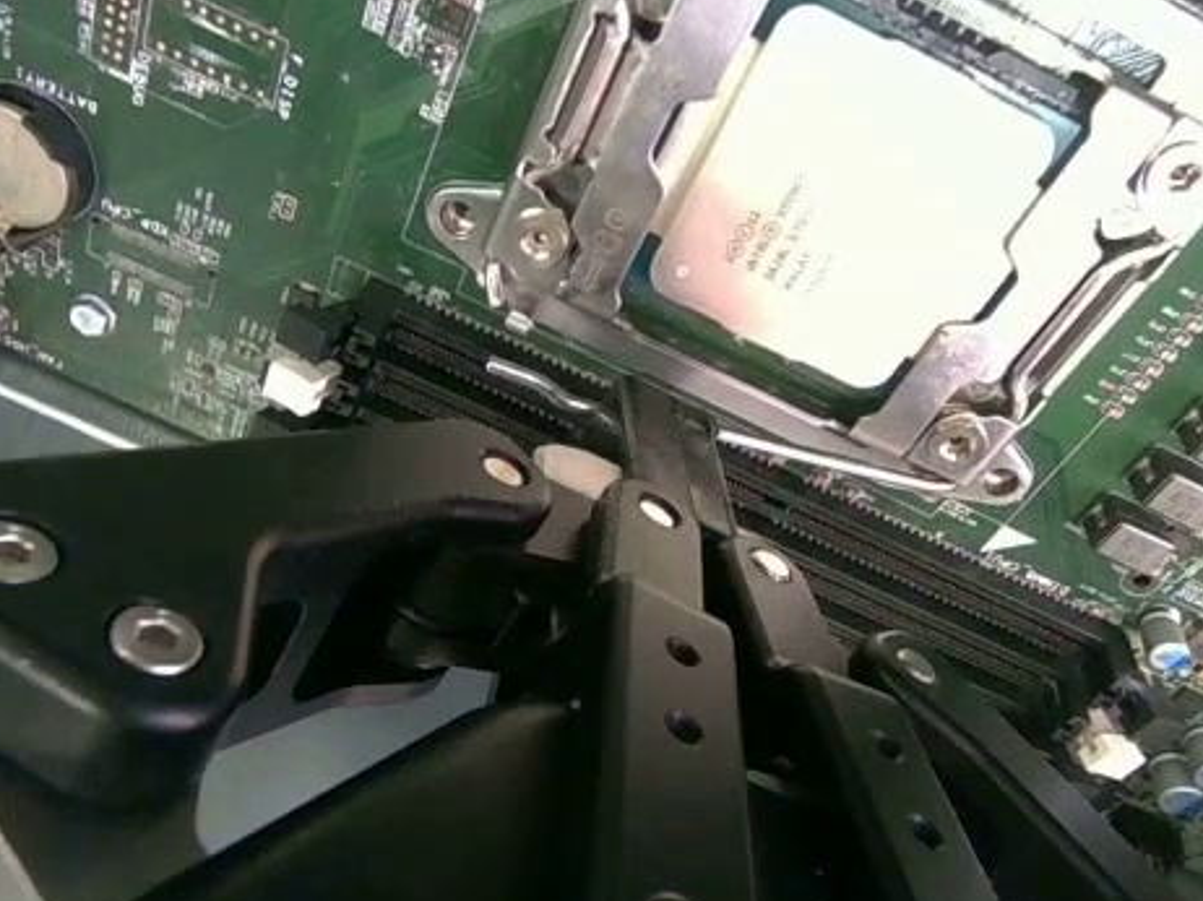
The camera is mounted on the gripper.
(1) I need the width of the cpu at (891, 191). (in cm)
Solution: roughly 4.5 cm
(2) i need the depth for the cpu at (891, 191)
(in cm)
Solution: Around 13.4 cm.
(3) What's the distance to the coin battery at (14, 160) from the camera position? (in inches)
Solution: Roughly 6.1 in from the viewpoint.
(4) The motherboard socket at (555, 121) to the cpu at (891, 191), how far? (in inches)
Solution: Approximately 1.8 in.
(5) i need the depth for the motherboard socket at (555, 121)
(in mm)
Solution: Around 138 mm.
